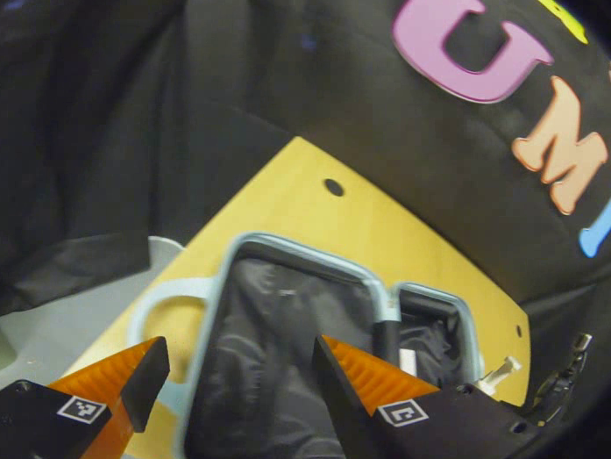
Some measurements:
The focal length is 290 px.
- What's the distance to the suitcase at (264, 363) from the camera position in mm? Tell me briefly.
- 248 mm from the camera.
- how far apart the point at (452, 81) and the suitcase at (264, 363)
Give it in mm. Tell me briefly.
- Estimated: 623 mm.
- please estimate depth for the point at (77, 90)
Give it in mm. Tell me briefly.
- It's roughly 377 mm from the lens.
